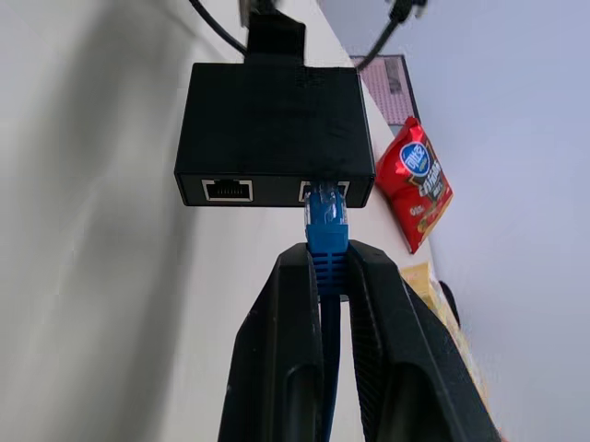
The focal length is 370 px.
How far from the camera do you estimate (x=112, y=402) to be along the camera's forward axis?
0.139 metres

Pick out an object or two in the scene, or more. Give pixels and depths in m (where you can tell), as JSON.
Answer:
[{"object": "small black box", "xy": [275, 134], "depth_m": 0.116}, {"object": "blue Ethernet cable", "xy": [327, 226]}]

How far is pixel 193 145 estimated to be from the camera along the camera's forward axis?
11.3cm

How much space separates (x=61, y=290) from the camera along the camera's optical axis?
13.6 centimetres

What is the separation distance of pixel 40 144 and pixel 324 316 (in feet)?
0.450

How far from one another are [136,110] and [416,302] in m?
0.184

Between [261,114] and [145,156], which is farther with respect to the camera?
[145,156]

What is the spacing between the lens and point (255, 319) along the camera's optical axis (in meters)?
0.071

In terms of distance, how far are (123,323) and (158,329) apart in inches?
0.69

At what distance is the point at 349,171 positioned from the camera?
0.359 feet

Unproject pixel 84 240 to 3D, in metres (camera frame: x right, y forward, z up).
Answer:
(-0.086, 0.151, -0.009)

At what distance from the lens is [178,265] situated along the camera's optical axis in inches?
7.44

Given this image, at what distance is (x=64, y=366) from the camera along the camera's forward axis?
13.0 cm

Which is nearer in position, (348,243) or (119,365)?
(348,243)

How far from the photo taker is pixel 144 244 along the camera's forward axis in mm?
176

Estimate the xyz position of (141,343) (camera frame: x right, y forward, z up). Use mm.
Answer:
(-64, 156, -53)

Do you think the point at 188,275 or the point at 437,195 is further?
the point at 437,195

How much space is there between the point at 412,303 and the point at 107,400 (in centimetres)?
12.6
